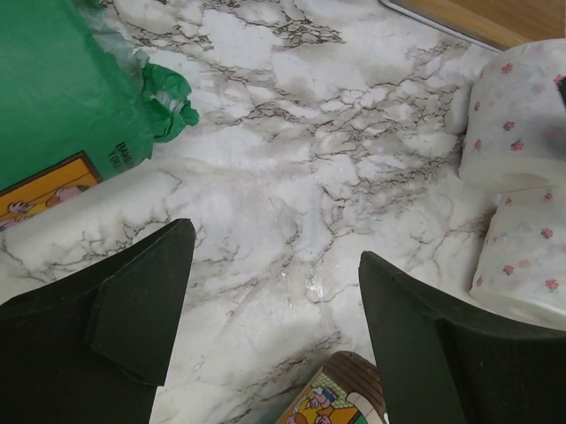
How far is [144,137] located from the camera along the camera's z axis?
0.171m

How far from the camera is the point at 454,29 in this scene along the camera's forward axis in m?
0.365

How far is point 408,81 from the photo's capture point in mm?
342

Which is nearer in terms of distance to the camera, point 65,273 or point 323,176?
point 65,273

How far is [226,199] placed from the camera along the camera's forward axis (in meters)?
0.262

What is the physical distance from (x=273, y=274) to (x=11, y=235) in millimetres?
175

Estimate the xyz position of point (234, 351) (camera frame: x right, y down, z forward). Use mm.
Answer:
(-39, 103, 264)

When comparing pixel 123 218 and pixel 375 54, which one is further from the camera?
pixel 375 54

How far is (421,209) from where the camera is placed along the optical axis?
0.349 meters

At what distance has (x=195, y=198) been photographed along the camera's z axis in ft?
0.826

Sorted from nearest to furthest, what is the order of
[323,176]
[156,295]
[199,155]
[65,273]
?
[156,295] < [65,273] < [199,155] < [323,176]

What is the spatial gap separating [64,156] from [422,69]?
1.099 ft

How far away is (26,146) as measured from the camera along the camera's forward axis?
13.4cm

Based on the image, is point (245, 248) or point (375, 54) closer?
point (245, 248)

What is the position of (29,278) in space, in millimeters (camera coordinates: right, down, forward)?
(-156, 38, 208)

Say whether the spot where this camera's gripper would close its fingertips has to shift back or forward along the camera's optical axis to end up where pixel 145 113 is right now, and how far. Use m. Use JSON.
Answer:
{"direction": "forward", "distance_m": 0.022}

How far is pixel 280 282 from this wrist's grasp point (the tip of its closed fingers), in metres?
0.137

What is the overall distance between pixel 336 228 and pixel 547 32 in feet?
1.274

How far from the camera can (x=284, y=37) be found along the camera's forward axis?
0.928 ft

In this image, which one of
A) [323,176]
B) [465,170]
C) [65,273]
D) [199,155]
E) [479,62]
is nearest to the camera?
[65,273]

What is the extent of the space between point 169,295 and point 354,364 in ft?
0.573

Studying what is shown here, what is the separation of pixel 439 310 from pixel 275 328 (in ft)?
0.688

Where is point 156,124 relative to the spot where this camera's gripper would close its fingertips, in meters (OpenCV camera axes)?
(-0.067, -0.071, 0.048)

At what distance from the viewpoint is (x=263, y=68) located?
275 mm

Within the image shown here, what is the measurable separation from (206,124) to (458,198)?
0.910 ft

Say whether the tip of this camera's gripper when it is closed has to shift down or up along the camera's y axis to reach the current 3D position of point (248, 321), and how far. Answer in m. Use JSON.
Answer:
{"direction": "down", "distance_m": 0.063}

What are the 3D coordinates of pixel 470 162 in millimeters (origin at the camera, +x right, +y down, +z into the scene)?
(181, -53, 338)
